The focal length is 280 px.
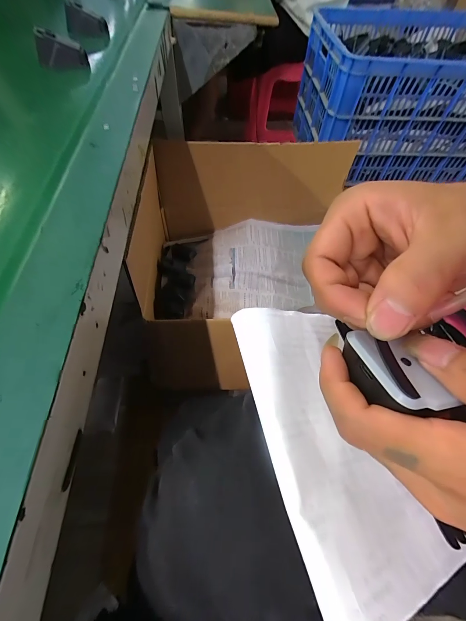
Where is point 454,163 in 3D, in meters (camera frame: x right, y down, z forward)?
(0.635, -0.421, 0.798)

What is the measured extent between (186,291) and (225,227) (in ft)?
0.769

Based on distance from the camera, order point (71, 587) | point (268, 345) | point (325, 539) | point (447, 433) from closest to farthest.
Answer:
point (447, 433)
point (325, 539)
point (268, 345)
point (71, 587)

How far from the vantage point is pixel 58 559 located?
2.149 ft

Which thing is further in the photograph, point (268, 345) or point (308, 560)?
point (268, 345)

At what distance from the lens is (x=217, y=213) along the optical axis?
0.783 m

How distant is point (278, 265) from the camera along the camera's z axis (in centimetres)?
76.8

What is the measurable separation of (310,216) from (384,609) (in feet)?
2.629

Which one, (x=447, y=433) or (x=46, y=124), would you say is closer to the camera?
(x=447, y=433)

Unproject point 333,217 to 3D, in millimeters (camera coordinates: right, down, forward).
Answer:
(52, -48, 142)

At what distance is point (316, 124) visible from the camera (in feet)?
2.632

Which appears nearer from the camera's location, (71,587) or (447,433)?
(447,433)

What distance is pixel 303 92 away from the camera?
34.23 inches

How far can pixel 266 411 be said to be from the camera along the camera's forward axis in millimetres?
158

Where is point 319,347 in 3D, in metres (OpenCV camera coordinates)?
(0.065, 0.027, 0.208)

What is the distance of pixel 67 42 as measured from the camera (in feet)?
1.404

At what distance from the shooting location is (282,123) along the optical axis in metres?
1.830

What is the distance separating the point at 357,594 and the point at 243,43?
3.091 ft

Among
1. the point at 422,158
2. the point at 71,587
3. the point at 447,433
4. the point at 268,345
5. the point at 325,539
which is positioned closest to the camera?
the point at 447,433

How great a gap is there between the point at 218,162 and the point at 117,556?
999mm

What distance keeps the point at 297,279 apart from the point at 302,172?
0.855ft

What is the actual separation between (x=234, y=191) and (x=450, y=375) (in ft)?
2.264

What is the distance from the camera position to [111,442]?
0.817 metres
